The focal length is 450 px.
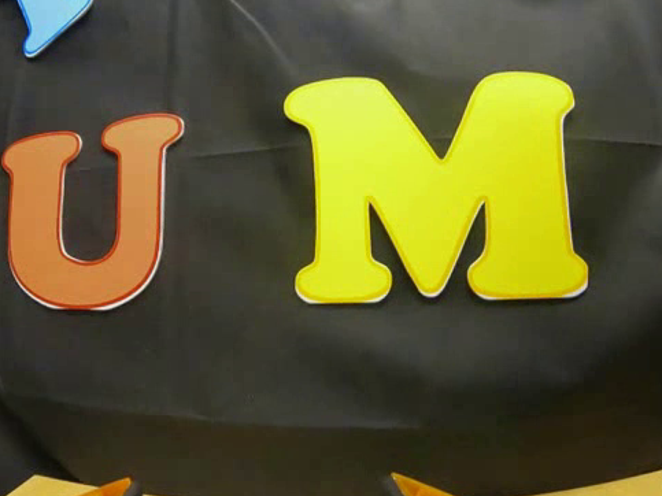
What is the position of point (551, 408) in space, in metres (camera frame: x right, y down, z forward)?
(0.288, 0.222, 0.474)

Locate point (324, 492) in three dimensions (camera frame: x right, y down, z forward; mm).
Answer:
(1, 358, 487)

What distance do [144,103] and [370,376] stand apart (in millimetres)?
484

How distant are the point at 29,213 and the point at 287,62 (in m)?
0.417

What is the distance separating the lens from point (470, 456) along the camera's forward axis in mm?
478

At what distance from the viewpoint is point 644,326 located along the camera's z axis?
457 millimetres

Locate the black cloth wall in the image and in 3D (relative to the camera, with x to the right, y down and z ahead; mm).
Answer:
(359,384), at (36, 176, 479)

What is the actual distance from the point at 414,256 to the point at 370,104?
7.82 inches

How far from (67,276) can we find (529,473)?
691 millimetres

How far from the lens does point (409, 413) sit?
47.7cm

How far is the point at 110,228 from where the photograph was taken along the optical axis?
0.503 meters

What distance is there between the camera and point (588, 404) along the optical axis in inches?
18.60

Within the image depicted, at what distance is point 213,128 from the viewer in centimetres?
49.4

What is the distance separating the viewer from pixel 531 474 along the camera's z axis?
0.478 m

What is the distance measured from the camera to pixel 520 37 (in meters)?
0.462
